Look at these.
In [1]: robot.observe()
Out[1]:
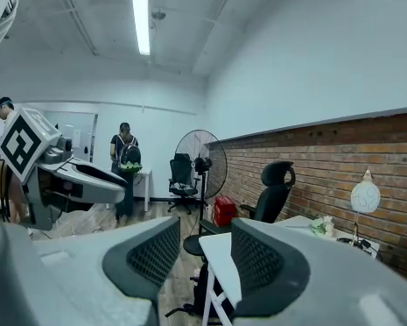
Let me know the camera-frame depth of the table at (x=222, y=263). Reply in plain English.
Close to 0.45 m.
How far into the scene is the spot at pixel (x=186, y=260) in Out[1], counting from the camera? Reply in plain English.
That's 1.31 m.
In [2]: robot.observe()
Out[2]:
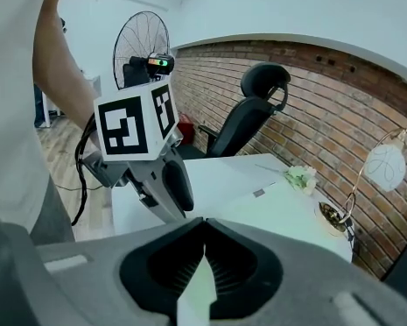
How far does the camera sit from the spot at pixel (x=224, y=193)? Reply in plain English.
It's roughly 0.37 m from the lens.
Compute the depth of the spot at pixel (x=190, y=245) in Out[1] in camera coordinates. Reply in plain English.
Depth: 1.56 m.
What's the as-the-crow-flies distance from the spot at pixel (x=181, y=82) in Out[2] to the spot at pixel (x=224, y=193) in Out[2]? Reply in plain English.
Roughly 1.95 m in a straight line.
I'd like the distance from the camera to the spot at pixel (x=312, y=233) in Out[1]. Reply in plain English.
The depth is 0.60 m.
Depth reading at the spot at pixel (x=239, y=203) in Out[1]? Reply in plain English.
Approximately 1.77 m.
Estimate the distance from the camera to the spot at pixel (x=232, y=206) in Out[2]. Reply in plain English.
0.34 m from the camera.
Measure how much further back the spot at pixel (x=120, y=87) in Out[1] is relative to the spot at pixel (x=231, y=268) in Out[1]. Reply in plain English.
Approximately 1.98 m.
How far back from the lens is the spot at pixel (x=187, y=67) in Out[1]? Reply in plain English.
2.62 m.
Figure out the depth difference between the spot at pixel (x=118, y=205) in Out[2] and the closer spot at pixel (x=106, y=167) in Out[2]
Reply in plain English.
Depth difference is 0.11 m.
